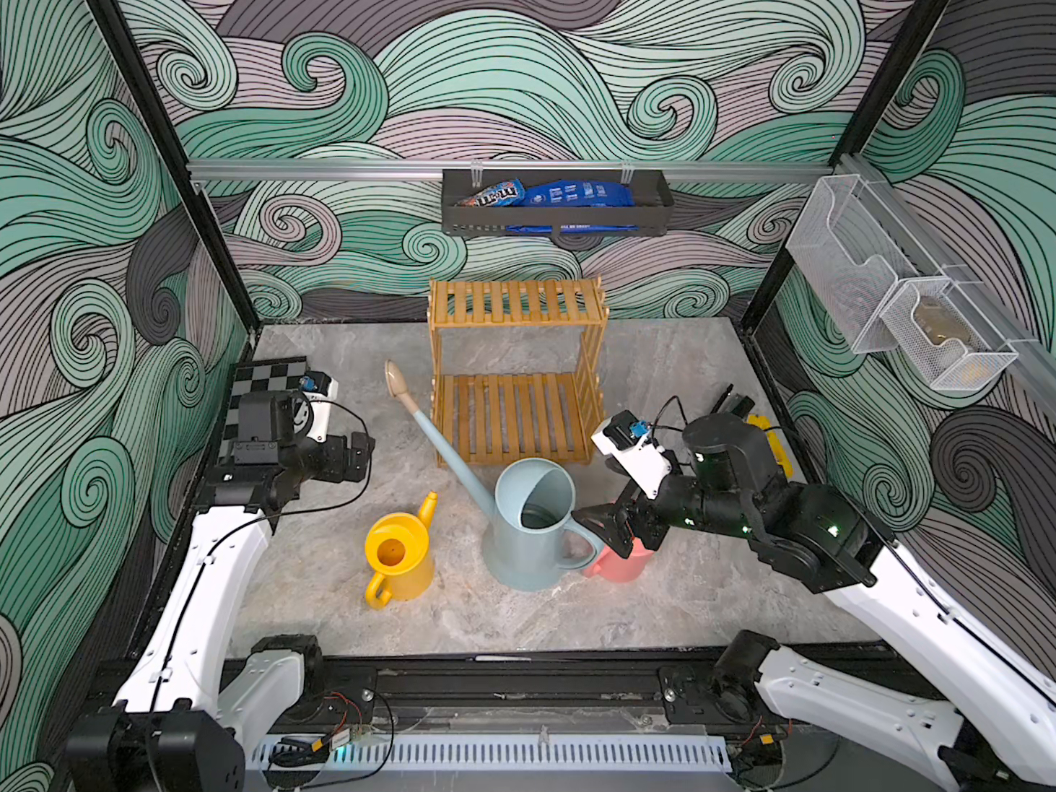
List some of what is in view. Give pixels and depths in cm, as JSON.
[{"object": "small yellow watering can", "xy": [400, 561], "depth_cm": 75.9}, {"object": "blue snack packet", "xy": [617, 193], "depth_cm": 94.0}, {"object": "black grey chessboard", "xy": [283, 375], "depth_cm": 108.8}]
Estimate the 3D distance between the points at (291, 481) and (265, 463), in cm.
3.6
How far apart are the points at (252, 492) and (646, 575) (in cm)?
63.9
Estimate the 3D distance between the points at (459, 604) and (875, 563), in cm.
58.1
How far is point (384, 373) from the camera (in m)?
0.781
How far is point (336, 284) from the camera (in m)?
1.197
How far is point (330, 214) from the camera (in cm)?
107.1
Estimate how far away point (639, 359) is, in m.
1.166
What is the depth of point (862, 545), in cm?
43.8
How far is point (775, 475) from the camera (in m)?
0.485
